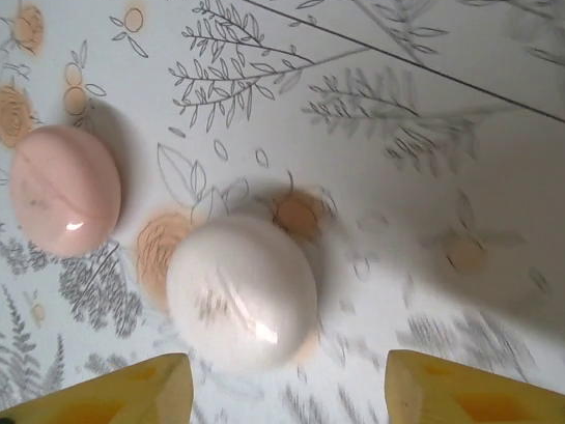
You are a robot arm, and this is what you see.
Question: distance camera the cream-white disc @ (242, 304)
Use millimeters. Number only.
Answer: 114

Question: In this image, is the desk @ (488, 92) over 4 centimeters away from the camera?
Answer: yes

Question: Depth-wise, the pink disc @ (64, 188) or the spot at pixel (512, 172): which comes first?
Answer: spot at pixel (512, 172)

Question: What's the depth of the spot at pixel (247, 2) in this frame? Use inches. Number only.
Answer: 4.8

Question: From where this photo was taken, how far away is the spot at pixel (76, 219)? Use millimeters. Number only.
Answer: 141

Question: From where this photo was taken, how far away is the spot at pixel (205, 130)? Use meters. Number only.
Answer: 0.136

